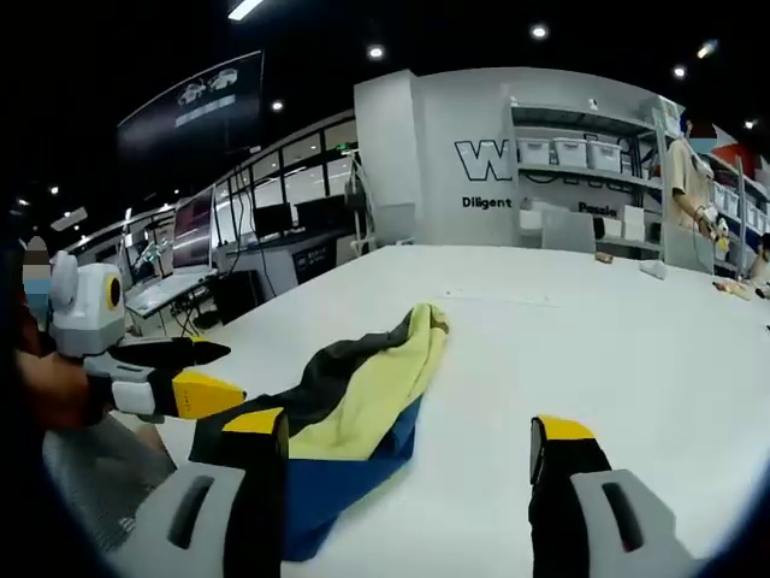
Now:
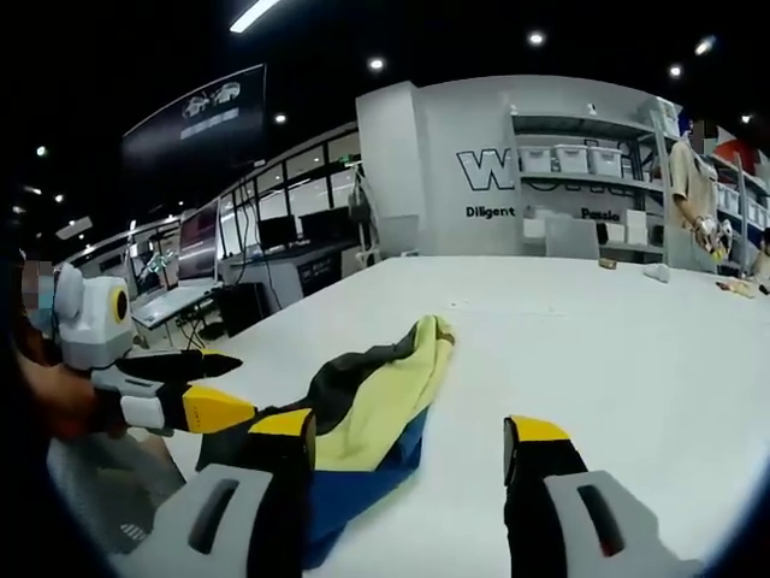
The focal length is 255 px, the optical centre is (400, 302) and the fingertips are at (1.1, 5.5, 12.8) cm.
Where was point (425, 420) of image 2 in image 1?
[419, 409]
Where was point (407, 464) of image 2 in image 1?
[400, 454]
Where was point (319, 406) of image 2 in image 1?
[311, 394]
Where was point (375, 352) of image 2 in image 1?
[369, 340]
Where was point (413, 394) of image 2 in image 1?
[407, 382]
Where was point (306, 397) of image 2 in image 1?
[299, 385]
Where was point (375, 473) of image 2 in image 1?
[368, 463]
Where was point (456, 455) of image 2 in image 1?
[450, 446]
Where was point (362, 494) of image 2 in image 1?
[355, 484]
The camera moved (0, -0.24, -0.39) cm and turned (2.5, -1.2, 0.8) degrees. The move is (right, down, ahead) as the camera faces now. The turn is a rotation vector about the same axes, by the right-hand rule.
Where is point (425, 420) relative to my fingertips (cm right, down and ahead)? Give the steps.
In image 1: (419, 409)
Lens distortion: small
Without the rotation = (419, 409) rotated by (-2.5, 1.2, -0.8) degrees = (426, 422)
Disparity in y = 422 − 420 = 2 px, too small to triangulate
Depth ≈ 26.5 cm
Right of the camera ≈ 2.9 cm
Down from the camera ≈ 13.3 cm
Offset = (right, down, depth) − fingertips = (2.9, 13.3, 26.5) − (1.1, 5.5, 12.8) = (1.8, 7.8, 13.7) cm
Would closing now pinch that exact spot? no
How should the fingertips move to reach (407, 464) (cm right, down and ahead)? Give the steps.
In image 1: (400, 454)
Lens distortion: too large to triangulate
Depth ≈ 19.4 cm
Right of the camera ≈ 0.6 cm
Down from the camera ≈ 14.4 cm
Offset = (right, down, depth) − fingertips = (0.6, 14.4, 19.4) − (1.1, 5.5, 12.8) = (-0.5, 8.9, 6.6) cm
Would closing now pinch that exact spot? no
